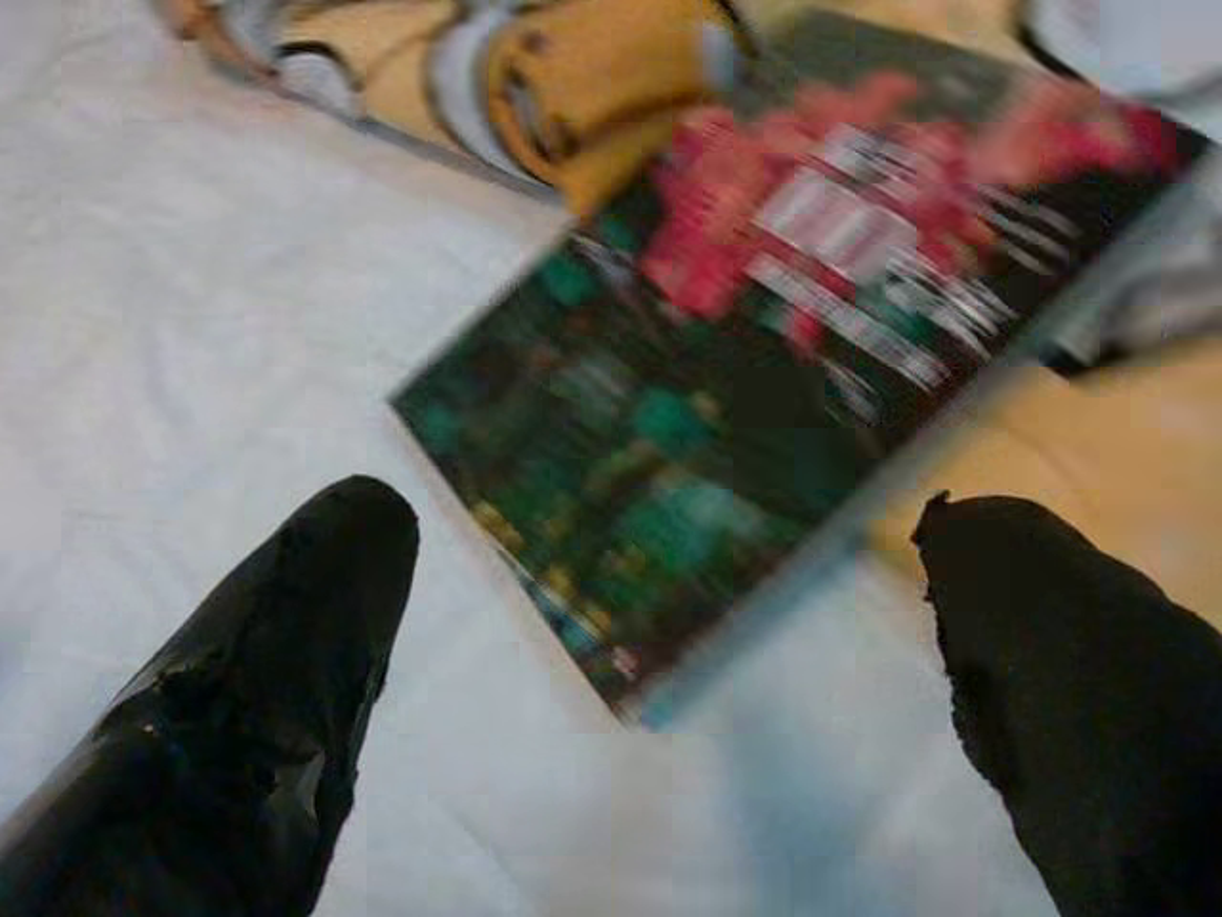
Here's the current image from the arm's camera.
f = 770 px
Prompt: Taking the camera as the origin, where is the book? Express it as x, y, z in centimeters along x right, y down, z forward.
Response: (1.9, -1.1, 21.5)

